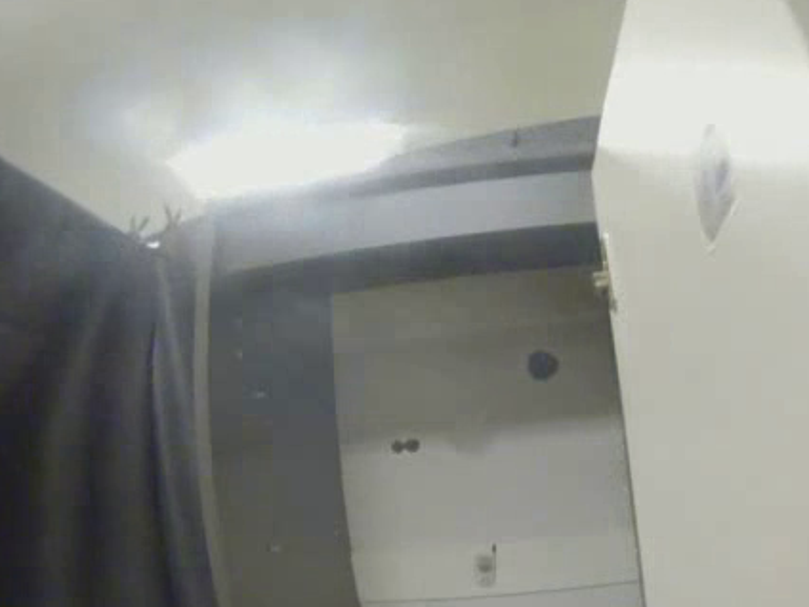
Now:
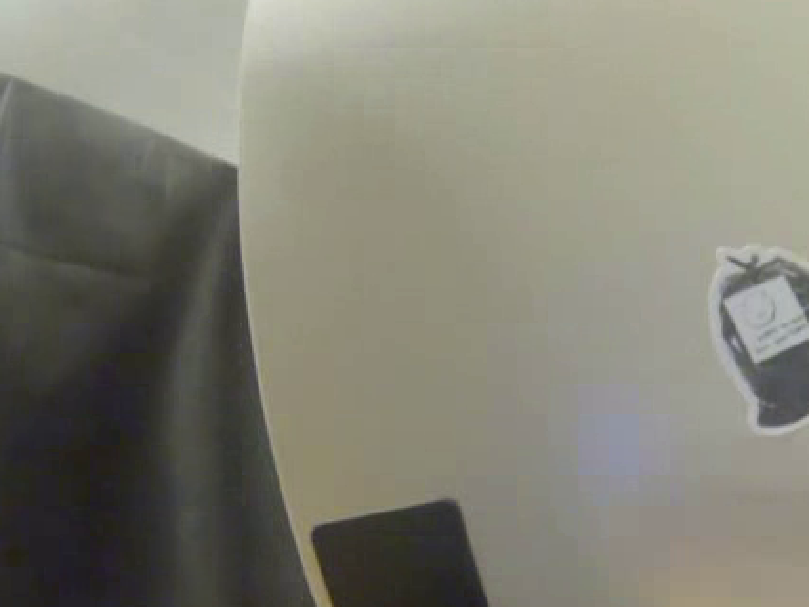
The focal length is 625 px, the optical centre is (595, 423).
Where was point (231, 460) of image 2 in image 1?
[87, 500]
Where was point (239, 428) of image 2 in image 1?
[95, 474]
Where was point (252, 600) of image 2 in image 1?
out of view
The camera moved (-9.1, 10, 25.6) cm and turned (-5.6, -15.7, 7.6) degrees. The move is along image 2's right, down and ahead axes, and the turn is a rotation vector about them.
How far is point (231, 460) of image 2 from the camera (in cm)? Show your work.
Same point in image 1: (87, 500)
Lens distortion: too large to triangulate
Depth: about 78.0 cm
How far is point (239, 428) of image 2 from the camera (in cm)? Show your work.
Same point in image 1: (95, 474)
Lens distortion: too large to triangulate
Depth: about 81.1 cm
